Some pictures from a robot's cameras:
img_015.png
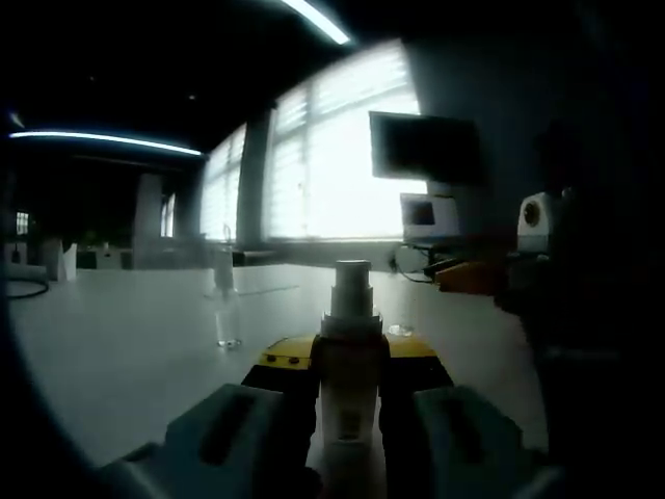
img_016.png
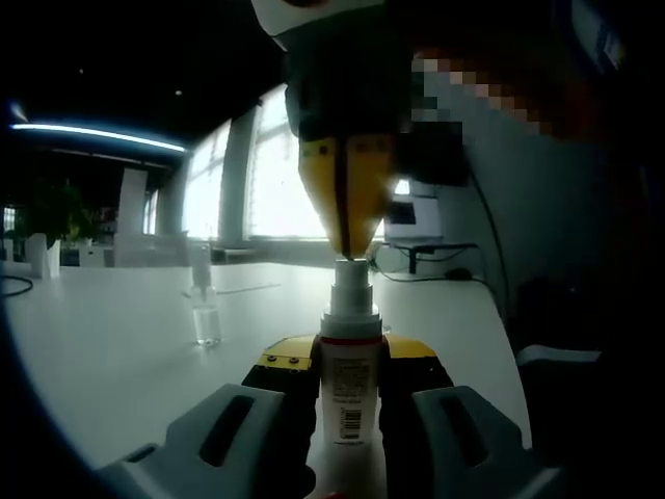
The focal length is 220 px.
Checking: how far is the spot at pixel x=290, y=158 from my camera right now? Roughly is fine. 6 feet
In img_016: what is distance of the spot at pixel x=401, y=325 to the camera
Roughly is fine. 1 foot
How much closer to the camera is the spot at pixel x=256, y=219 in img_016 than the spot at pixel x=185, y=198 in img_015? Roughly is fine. 5 feet
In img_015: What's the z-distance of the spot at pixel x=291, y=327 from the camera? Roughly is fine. 1 foot
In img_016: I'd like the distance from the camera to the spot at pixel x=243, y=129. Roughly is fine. 8 feet
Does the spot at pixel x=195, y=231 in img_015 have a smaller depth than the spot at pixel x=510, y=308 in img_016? no
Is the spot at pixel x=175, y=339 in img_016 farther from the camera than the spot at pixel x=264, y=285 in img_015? no
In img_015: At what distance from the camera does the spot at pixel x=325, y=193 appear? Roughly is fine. 6 feet
